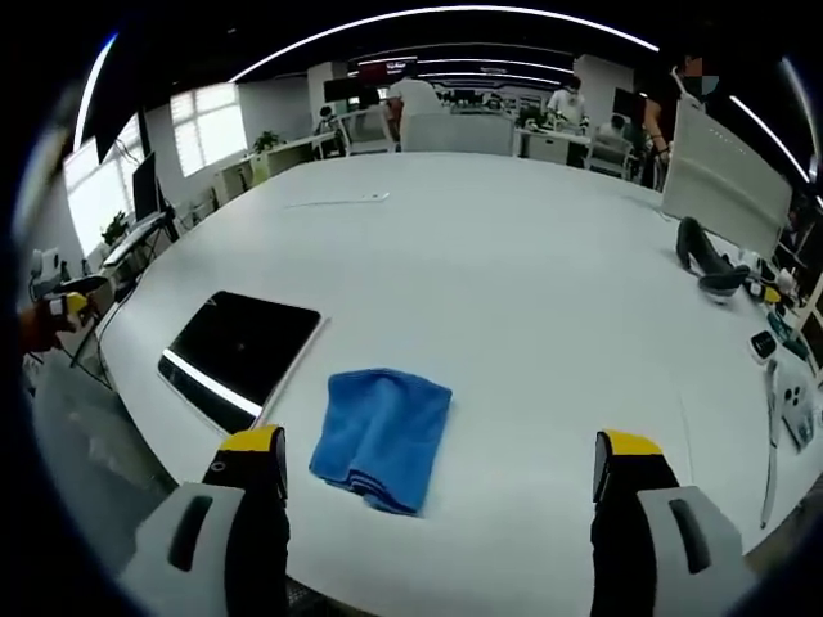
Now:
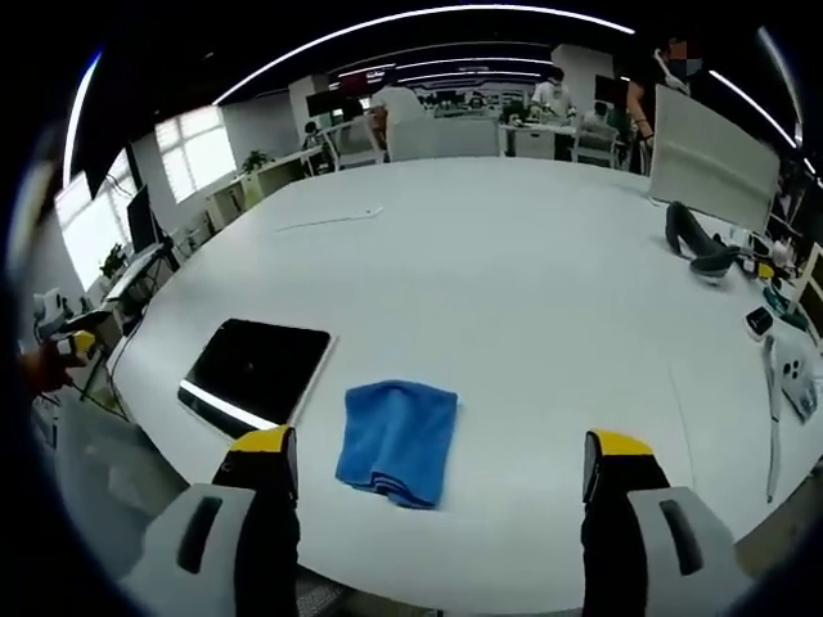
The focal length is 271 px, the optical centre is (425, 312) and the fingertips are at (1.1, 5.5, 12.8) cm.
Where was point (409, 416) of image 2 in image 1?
[397, 409]
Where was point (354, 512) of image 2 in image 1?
[326, 512]
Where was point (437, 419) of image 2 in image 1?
[428, 415]
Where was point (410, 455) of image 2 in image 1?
[395, 453]
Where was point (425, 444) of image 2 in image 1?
[412, 441]
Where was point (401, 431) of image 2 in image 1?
[387, 424]
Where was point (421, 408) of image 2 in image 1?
[411, 400]
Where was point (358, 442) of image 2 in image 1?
[337, 433]
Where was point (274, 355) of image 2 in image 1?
[261, 331]
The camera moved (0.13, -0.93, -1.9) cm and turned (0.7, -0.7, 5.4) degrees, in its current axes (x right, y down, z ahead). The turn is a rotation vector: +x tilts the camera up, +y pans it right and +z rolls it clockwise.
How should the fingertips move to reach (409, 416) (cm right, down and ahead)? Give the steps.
In image 1: (397, 409)
Lens distortion: small
Without the rotation = (397, 409) rotated by (-0.7, 0.7, -5.4) degrees = (410, 415)
Shift in x = 410 − 409 = 1 px, too small to triangulate
Depth by eye ≈ 19.4 cm
Right of the camera ≈ -1.2 cm
Down from the camera ≈ 7.9 cm
Offset = (right, down, depth) − fingertips = (-1.2, 7.9, 19.4) − (1.1, 5.5, 12.8) = (-2.3, 2.4, 6.6) cm
Is that point where the fingertips would close? no
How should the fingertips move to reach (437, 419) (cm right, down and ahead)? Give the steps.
In image 1: (428, 415)
Lens distortion: small
Without the rotation = (428, 415) rotated by (-0.7, 0.7, -5.4) degrees = (441, 418)
Shift in x = 441 − 437 = 4 px, too small to triangulate
Depth by eye ≈ 19.8 cm
Right of the camera ≈ 1.0 cm
Down from the camera ≈ 8.3 cm
Offset = (right, down, depth) − fingertips = (1.0, 8.3, 19.8) − (1.1, 5.5, 12.8) = (-0.1, 2.8, 7.0) cm
Is that point where the fingertips would close? no
